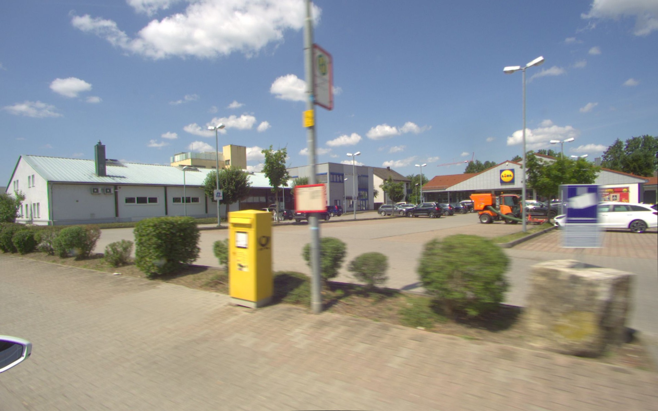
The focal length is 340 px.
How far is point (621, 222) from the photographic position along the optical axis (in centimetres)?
1700

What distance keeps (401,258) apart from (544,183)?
47.7 ft

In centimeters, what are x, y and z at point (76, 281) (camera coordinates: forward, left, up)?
(719, 540, -142)

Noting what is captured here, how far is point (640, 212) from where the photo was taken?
16.6m

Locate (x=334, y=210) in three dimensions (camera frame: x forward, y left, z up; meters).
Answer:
(51.21, -0.82, 0.15)

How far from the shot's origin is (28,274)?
26.7ft

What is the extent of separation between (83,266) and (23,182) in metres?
39.2

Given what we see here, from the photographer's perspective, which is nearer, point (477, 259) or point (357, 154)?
point (477, 259)

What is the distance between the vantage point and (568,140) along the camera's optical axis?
1026 inches

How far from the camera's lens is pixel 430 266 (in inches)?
151

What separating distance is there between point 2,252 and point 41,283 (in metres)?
7.79

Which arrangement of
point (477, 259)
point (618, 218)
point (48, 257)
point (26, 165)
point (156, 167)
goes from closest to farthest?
point (477, 259)
point (48, 257)
point (618, 218)
point (26, 165)
point (156, 167)

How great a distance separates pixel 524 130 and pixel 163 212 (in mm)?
36001

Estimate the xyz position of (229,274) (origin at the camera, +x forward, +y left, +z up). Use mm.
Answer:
(5776, 1722, -1035)

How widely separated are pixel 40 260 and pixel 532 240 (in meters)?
17.5

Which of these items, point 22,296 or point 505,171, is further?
point 505,171

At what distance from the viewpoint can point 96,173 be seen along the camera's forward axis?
118ft

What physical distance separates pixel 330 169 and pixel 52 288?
56759mm

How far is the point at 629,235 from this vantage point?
15.9 metres

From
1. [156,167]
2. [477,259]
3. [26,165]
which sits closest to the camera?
[477,259]

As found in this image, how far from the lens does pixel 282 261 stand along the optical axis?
9.17 metres

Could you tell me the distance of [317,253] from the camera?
4384 millimetres

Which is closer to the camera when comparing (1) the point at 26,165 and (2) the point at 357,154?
(2) the point at 357,154
